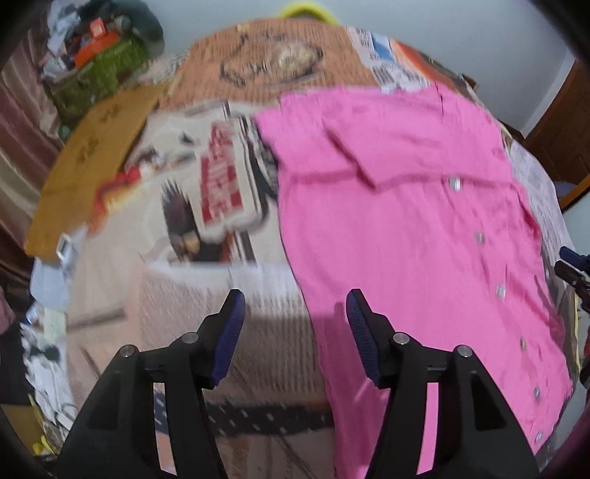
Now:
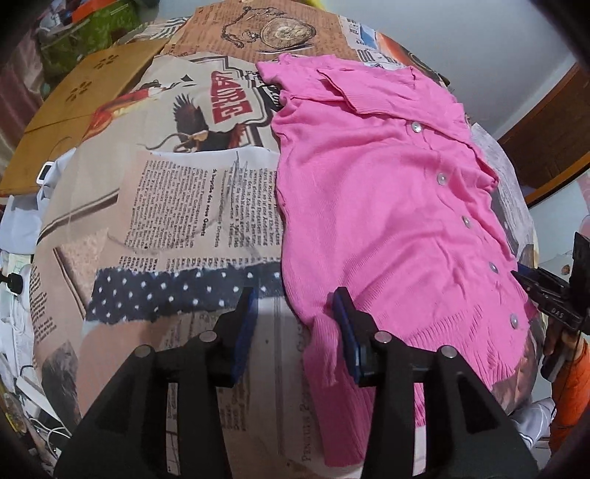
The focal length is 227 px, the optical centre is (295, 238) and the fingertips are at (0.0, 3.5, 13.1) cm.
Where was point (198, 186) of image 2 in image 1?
[196, 308]
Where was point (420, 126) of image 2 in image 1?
[459, 180]
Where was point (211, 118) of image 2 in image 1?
[201, 218]
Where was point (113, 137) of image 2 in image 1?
[110, 238]
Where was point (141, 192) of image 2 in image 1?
[144, 310]
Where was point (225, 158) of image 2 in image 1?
[217, 275]
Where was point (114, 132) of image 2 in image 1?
[110, 232]
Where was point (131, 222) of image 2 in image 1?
[143, 340]
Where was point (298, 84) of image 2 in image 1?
[301, 150]
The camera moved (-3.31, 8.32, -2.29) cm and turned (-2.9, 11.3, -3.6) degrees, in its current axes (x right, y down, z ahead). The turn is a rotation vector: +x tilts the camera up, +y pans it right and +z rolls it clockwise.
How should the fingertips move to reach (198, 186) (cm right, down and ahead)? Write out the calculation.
Match in image 1: (196, 308)
Lens distortion: too large to triangulate
Estimated depth ≈ 16.0 cm
Right of the camera ≈ -7.4 cm
Down from the camera ≈ -4.0 cm
From the fingertips = (right, down, depth) - fingertips = (-7.4, -4.0, 16.0) - (0.0, 3.5, 13.1) = (-7.4, -7.5, 2.9) cm
Would closing now pinch that exact spot? no
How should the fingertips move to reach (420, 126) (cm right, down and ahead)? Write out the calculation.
Match in image 1: (459, 180)
Lens distortion: too large to triangulate
Estimated depth ≈ 22.5 cm
Right of the camera ≈ 15.5 cm
Down from the camera ≈ -14.0 cm
From the fingertips = (right, down, depth) - fingertips = (15.5, -14.0, 22.5) - (0.0, 3.5, 13.1) = (15.5, -17.5, 9.4) cm
Would closing now pinch that exact spot? no
